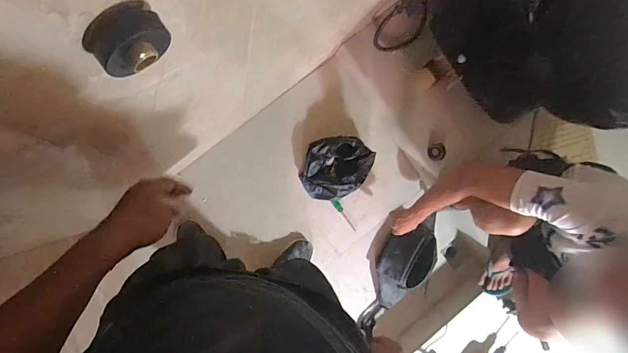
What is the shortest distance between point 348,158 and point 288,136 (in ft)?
0.753

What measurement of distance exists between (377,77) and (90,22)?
1.215 meters

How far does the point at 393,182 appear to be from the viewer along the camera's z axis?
1.475 meters

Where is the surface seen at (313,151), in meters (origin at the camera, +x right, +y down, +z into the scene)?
(-0.006, -0.090, 1.389)

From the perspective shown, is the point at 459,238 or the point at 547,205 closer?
the point at 547,205

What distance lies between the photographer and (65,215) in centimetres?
86.4

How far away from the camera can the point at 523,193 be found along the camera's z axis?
0.925 metres

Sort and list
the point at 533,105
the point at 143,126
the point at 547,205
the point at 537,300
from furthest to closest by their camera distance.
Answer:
the point at 533,105 > the point at 537,300 > the point at 547,205 > the point at 143,126

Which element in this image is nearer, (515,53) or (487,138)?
(515,53)

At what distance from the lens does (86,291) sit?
39.8 cm

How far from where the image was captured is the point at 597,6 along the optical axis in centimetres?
110.6

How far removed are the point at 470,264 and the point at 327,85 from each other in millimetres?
857

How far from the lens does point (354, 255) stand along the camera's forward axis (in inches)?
56.75

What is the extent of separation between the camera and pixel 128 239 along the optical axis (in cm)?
44.0

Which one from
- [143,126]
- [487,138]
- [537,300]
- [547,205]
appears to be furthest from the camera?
[487,138]

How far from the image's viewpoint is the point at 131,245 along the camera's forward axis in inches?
17.46

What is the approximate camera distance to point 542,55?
48.49 inches

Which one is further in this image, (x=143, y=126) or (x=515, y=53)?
(x=515, y=53)

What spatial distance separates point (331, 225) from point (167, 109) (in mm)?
932

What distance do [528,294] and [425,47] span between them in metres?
0.817

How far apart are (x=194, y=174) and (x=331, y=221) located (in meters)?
0.523

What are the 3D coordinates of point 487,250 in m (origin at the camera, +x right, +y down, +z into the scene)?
(0.622, 0.273, 1.438)

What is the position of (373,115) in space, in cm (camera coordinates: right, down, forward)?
(21.4, -22.2, 144.5)
